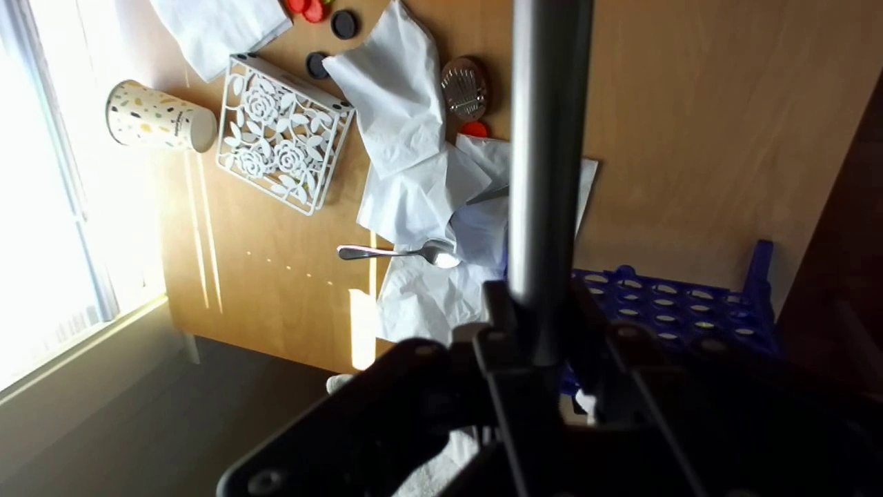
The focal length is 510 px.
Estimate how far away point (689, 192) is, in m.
0.549
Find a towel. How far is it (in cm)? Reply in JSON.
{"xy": [219, 28], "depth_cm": 63.0}
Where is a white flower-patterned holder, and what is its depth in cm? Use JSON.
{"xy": [286, 121], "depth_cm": 62.6}
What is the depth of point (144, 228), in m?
0.843
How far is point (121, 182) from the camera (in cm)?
81.2
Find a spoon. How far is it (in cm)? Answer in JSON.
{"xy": [437, 250], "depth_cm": 66.2}
